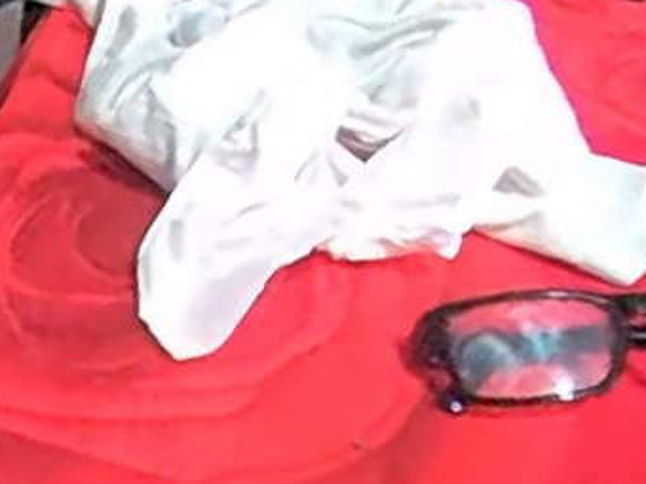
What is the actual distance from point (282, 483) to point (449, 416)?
0.062 metres

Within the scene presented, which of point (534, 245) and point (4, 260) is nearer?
point (4, 260)

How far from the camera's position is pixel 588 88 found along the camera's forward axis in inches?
22.68

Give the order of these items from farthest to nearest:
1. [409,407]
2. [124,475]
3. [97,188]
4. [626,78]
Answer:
[626,78] > [97,188] > [409,407] > [124,475]

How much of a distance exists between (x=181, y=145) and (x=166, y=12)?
11.6 centimetres

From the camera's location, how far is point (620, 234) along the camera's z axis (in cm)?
46.7

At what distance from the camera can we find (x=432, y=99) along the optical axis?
17.57 inches

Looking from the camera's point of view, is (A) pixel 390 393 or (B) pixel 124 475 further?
(A) pixel 390 393

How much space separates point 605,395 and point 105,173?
0.656 feet

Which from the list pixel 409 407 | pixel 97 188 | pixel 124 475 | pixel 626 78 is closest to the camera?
pixel 124 475

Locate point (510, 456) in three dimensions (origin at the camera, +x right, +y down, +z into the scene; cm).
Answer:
(5.6, 6.5, 37.7)

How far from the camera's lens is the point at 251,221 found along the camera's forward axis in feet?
1.357

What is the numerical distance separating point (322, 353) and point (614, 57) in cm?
28.2

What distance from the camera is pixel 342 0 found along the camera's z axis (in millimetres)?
507

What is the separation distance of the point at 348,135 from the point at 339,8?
0.079 metres

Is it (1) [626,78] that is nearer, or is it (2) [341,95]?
(2) [341,95]

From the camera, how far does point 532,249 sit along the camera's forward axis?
45.6 cm

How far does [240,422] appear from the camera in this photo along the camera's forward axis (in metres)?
0.369

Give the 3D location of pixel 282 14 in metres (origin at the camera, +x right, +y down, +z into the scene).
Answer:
(-0.017, -0.093, 0.502)

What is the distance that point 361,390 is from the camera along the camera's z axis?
38.9 centimetres

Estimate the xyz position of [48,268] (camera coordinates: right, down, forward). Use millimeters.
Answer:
(-92, 9, 406)

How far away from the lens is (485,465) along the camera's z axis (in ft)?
1.225

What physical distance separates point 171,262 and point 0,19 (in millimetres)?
726
